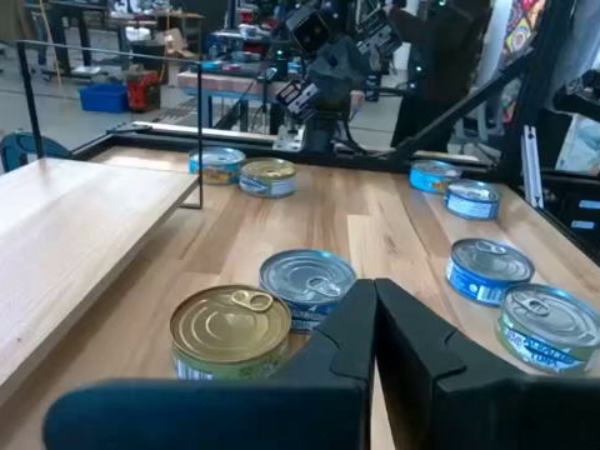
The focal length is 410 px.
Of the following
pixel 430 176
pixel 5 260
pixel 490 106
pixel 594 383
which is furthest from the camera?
pixel 490 106

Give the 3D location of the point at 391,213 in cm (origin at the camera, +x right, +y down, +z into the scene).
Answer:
(13.3, -1.7, 57.3)

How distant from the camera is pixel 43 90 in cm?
474.5

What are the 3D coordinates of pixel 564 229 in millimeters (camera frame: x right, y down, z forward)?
(393, 6, 563)

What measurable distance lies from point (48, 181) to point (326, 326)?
492mm

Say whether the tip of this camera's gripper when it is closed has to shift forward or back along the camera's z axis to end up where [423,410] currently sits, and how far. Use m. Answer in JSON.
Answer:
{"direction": "back", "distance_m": 0.045}

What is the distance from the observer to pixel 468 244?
17.07 inches

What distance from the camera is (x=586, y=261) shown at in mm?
479

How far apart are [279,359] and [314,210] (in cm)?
30.4

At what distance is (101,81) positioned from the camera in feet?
15.179

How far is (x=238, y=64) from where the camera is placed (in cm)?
200.8

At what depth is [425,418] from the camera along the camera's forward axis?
62 millimetres

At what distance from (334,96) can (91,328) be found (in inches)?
15.69

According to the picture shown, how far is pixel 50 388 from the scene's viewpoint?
281 mm

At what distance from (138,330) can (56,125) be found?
4074 millimetres

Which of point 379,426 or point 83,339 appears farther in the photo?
point 83,339

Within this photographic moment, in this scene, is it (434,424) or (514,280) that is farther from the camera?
(514,280)

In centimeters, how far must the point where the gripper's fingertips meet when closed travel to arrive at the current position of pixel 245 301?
22.7

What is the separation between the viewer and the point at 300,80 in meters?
0.560

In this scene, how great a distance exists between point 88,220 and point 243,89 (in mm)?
1554

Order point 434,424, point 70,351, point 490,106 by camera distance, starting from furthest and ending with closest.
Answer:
1. point 490,106
2. point 70,351
3. point 434,424

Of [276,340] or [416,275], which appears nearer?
[276,340]

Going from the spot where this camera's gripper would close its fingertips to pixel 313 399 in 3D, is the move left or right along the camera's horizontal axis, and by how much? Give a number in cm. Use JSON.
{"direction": "left", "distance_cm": 2.0}

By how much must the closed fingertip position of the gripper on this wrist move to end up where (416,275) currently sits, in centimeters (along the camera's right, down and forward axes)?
(10.6, 3.5, 31.9)

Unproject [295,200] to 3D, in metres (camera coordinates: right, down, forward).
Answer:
(-0.005, -0.035, 0.592)

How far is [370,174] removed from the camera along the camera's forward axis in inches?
28.53

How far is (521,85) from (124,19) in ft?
15.112
